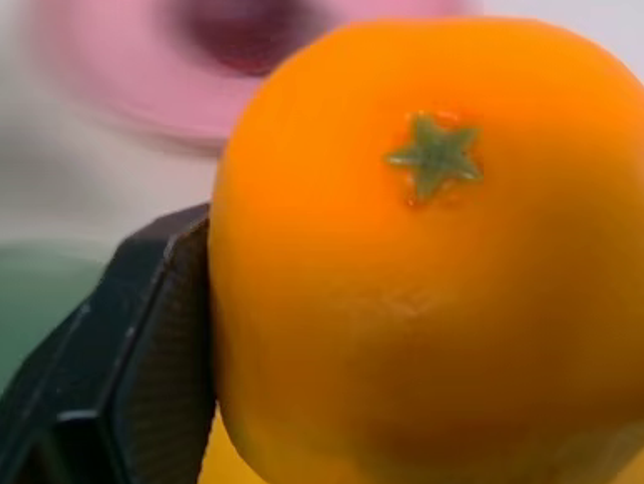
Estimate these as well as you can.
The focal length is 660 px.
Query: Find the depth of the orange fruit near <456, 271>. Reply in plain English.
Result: It's 6.4 cm away.
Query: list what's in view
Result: orange fruit, black gripper finger, pink dish, dark red item, green and yellow surfaces
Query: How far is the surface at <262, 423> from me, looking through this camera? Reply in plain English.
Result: 7.6 cm or so.
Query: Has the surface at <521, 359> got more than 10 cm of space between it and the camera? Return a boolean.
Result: false
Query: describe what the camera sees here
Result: A close-up of a shiny orange fruit with a green star-shaped stem mark against a black gripper finger, with a blurry pink dish holding something dark red behind it.
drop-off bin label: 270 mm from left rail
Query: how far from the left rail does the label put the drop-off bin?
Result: The label puts it 270 mm from the left rail.
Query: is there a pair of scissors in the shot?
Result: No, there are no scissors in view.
